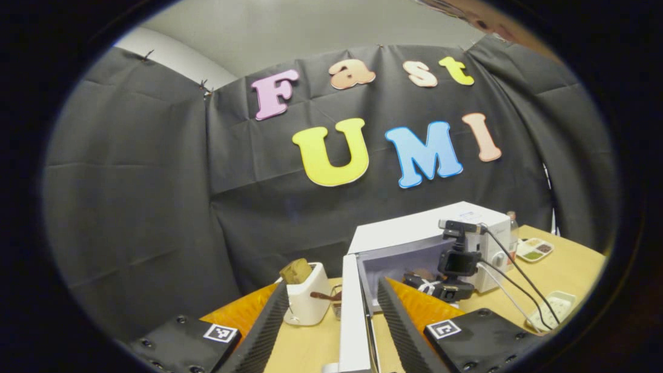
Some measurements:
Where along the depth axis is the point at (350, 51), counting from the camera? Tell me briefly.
From the viewpoint of this photo, the point at (350, 51) is 948 millimeters away.
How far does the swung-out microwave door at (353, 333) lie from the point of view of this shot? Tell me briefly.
The swung-out microwave door at (353, 333) appears at a camera distance of 157 millimeters.
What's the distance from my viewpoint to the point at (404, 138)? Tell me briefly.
In this image, the depth of the point at (404, 138) is roughly 823 millimeters.
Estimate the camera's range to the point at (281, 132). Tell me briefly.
The camera is separated from the point at (281, 132) by 891 millimeters.
